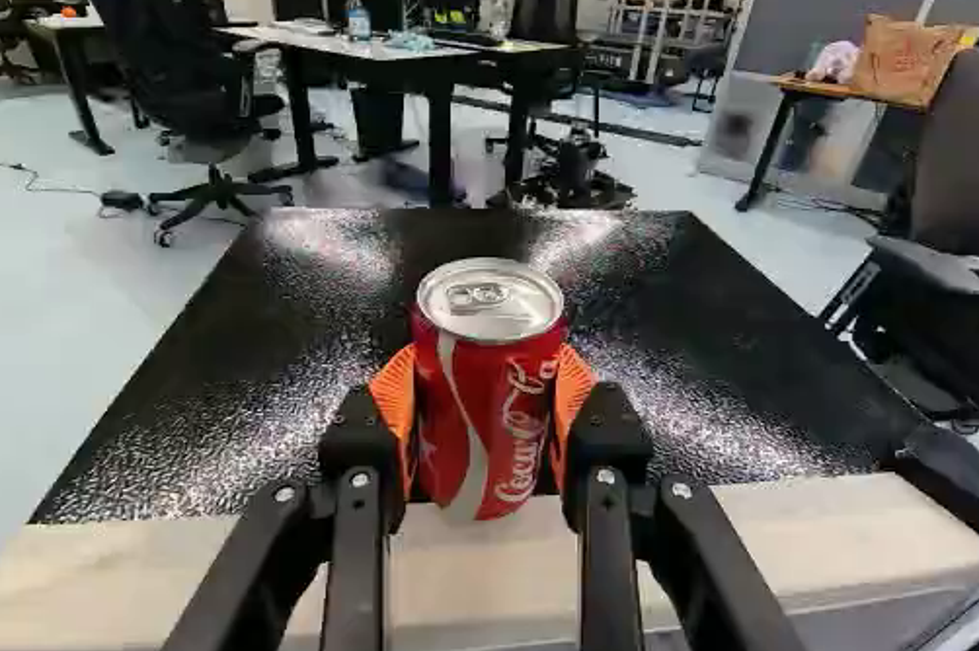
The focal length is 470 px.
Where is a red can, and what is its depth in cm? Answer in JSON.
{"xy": [490, 320], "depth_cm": 16.3}
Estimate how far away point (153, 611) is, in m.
0.165
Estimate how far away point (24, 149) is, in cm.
296.2
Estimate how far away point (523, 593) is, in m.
0.179
